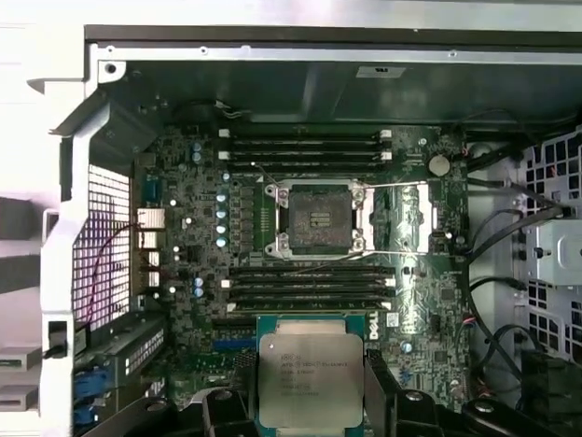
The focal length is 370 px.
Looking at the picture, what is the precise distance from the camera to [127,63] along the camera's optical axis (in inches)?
7.89

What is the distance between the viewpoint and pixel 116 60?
19.9 centimetres

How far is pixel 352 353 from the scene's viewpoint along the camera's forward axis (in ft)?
0.489

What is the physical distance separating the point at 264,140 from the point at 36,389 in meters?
0.313

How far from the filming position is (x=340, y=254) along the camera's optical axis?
0.347 meters

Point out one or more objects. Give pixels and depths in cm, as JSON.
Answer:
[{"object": "cpu", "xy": [311, 383], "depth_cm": 14.8}, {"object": "socket", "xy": [315, 216], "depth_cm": 34.7}, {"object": "motherboard", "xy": [192, 224], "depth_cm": 34.3}]

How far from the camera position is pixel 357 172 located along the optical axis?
35.0 centimetres

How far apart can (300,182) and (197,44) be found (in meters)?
0.171

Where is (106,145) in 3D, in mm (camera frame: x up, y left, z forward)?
(48, 121, 241)

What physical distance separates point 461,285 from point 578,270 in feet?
0.320

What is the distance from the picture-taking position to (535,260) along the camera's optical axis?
275mm

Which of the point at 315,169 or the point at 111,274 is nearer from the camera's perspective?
the point at 111,274

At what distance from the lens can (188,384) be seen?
338 millimetres

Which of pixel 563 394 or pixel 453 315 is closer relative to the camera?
pixel 563 394

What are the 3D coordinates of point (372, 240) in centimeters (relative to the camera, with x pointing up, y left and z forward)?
(-2.0, -7.4, 33.8)

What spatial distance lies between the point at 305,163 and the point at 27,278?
0.277 m

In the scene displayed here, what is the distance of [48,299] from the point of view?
0.191 meters

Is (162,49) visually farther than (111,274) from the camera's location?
No
